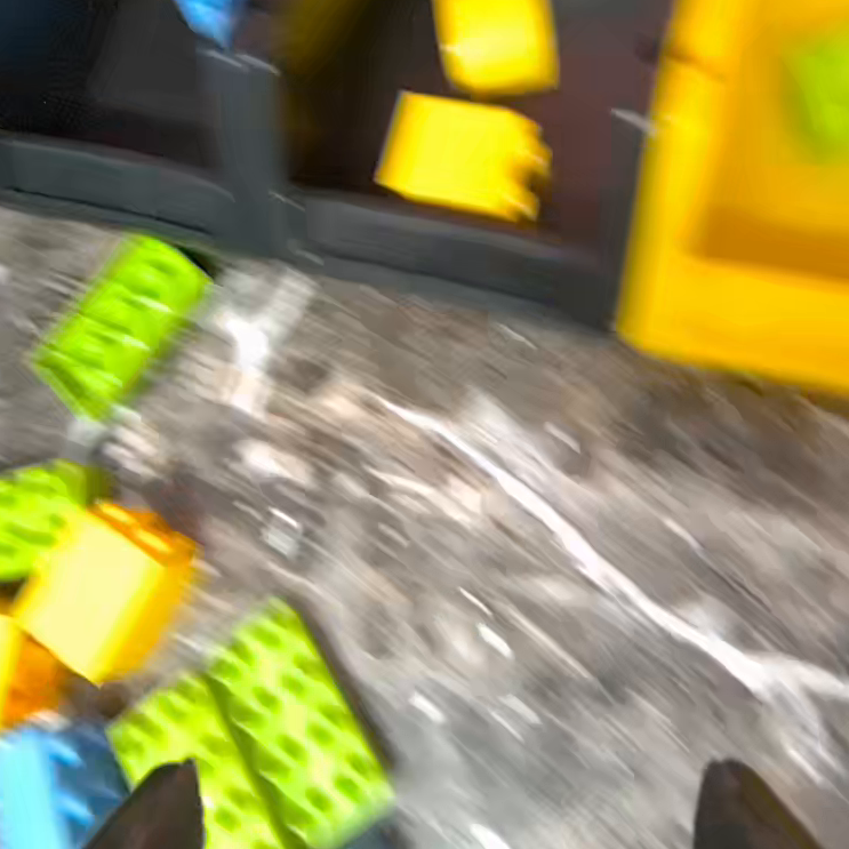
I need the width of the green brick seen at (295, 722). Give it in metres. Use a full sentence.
The green brick seen at (295, 722) measures 0.036 m across.
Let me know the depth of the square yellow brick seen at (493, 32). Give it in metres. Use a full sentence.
Judging by eye, the square yellow brick seen at (493, 32) is 0.269 m from the camera.
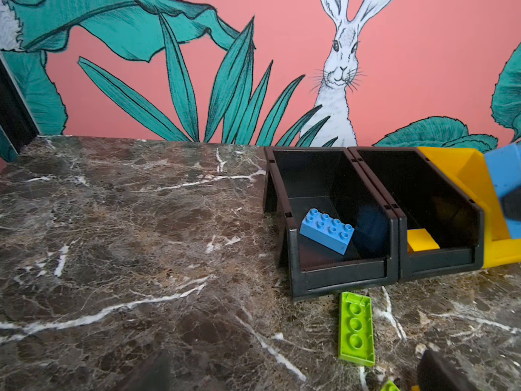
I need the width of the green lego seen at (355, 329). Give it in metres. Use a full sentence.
The green lego seen at (355, 329) measures 0.033 m across.
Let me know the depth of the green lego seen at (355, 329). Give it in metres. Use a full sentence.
Judging by eye, the green lego seen at (355, 329) is 0.254 m from the camera.
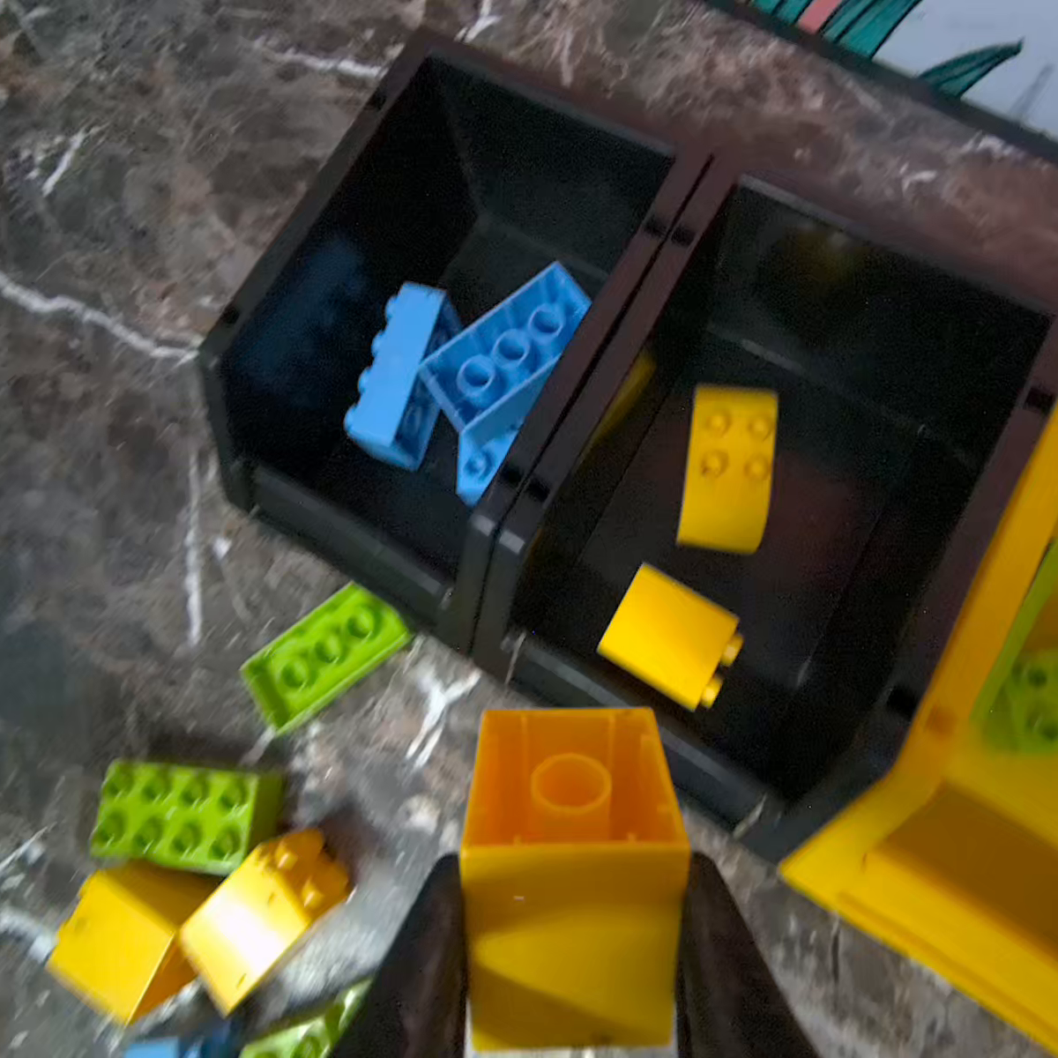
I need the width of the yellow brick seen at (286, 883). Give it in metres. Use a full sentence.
The yellow brick seen at (286, 883) measures 0.032 m across.
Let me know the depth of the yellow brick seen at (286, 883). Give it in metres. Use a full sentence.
Judging by eye, the yellow brick seen at (286, 883) is 0.207 m from the camera.
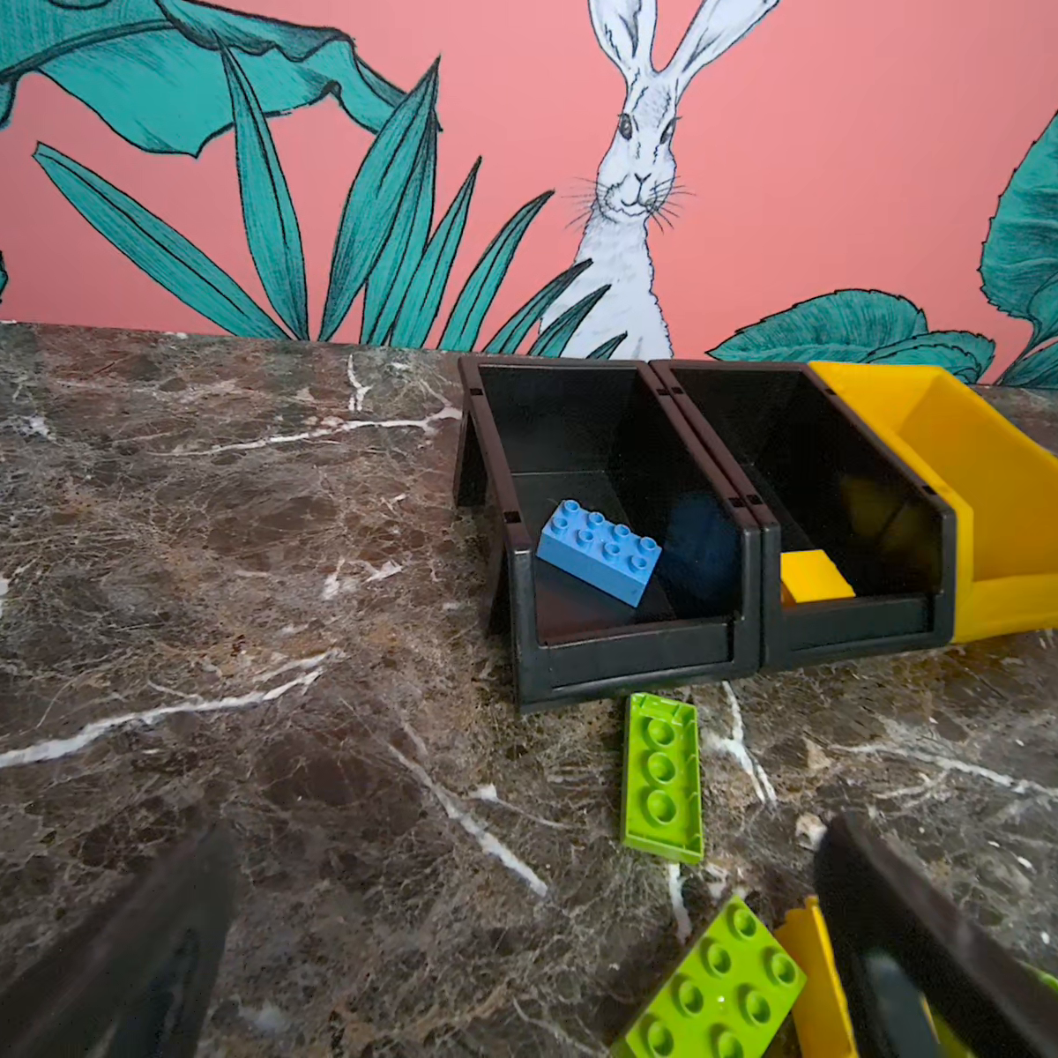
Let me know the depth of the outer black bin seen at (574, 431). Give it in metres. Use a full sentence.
Judging by eye, the outer black bin seen at (574, 431) is 0.386 m from the camera.
